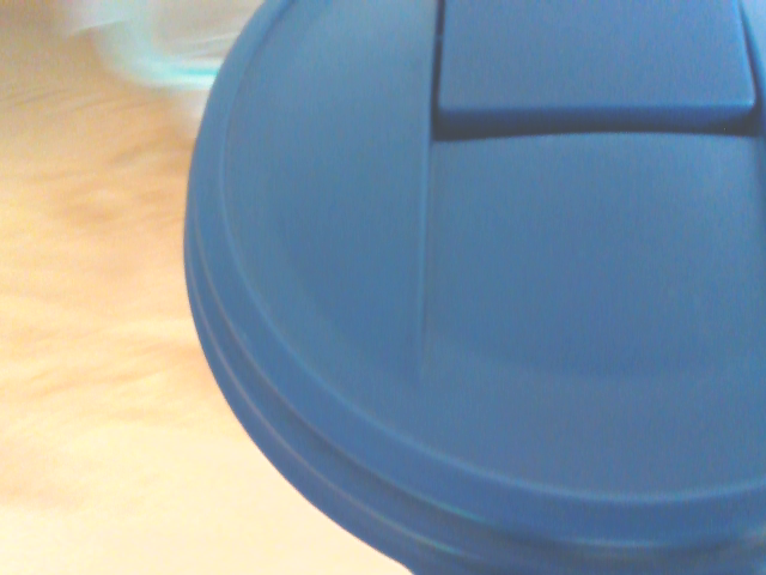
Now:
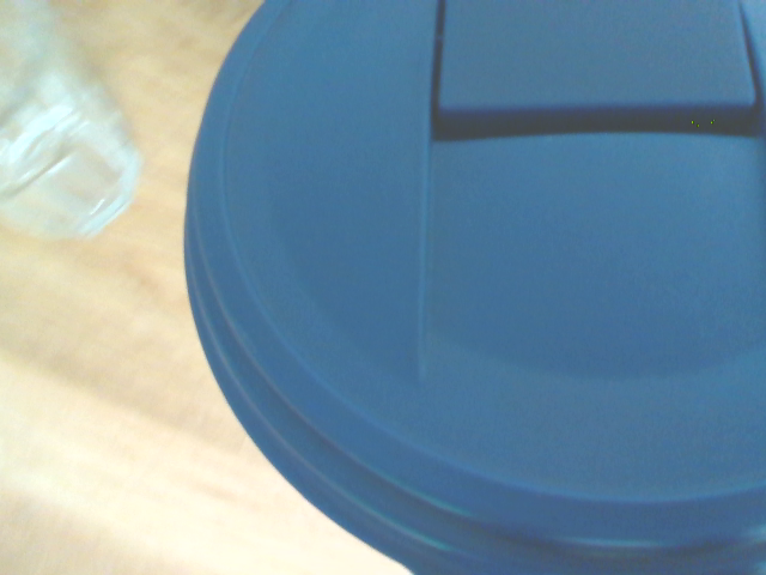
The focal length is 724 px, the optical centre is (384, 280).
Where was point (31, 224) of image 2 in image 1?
out of view
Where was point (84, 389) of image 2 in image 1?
out of view
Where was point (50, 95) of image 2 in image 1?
out of view
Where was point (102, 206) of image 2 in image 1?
out of view
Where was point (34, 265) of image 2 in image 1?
out of view
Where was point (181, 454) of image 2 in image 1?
out of view
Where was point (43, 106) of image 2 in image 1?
out of view
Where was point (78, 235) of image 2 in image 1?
out of view
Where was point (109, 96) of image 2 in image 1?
out of view
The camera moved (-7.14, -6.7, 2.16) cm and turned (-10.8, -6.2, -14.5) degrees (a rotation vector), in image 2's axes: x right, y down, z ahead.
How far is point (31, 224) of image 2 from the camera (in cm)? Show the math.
In image 1: out of view, so can't triangulate
Depth ≈ 38.2 cm
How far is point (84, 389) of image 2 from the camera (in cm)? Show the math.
In image 1: out of view, so can't triangulate
Depth ≈ 37.3 cm
